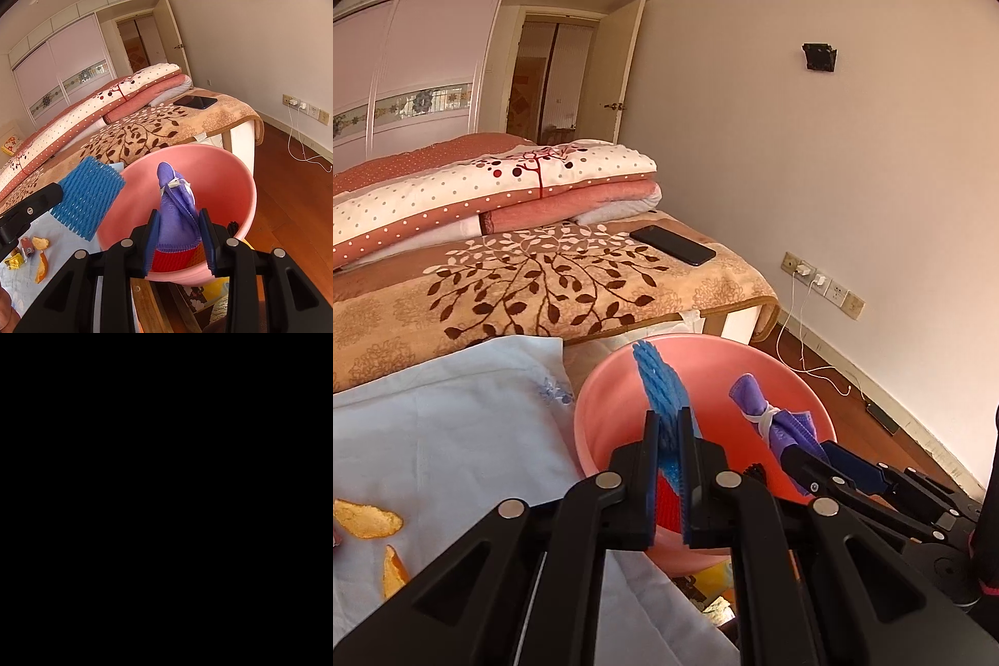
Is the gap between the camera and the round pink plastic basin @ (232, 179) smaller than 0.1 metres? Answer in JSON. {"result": false}
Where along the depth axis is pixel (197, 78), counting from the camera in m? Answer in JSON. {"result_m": 2.171}
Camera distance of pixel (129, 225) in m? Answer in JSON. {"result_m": 0.258}
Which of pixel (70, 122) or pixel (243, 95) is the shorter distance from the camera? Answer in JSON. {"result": "pixel (70, 122)"}
